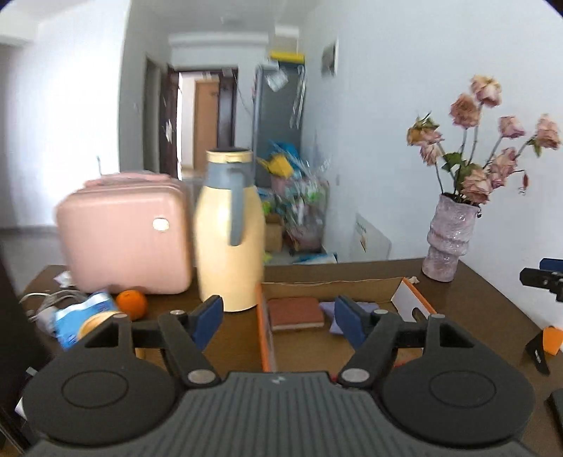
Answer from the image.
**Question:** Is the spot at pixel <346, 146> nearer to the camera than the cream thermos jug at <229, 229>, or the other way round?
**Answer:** Closer: the cream thermos jug at <229, 229>

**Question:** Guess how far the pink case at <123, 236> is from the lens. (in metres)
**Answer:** Looks like 0.452 metres.

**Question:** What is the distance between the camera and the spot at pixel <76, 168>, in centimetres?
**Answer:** About 211.6 centimetres.

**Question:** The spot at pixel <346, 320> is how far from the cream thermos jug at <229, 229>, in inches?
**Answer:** Approximately 12.9 inches.

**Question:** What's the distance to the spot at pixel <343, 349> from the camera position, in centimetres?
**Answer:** Close to 43.8 centimetres.

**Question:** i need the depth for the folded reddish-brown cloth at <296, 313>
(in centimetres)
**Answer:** The depth is 48.5 centimetres.

